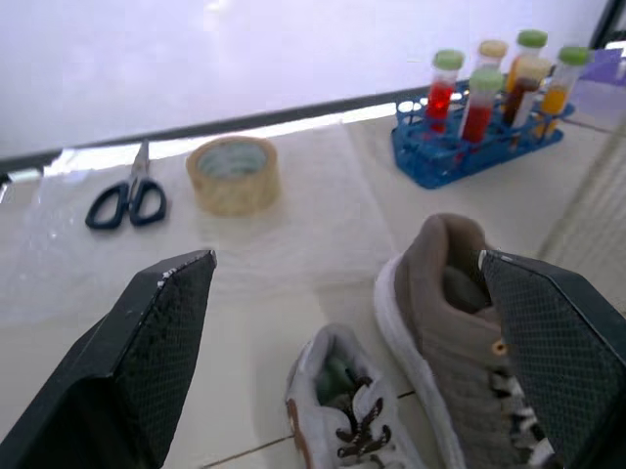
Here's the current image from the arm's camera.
straight-line distance pixel [223, 155] to pixel [448, 455] (centimeters)	35
straight-line distance pixel [31, 211] to pixel [467, 143] (centimeters)	49
straight-line distance pixel [439, 130] to pixel [305, 286] (centimeters)	28
which farther pixel [448, 455] or pixel [467, 143]	pixel [467, 143]
nearer item, pixel [31, 211] vs pixel [439, 130]	pixel [31, 211]
pixel [223, 155] depth (from camera) (centimeters)	43
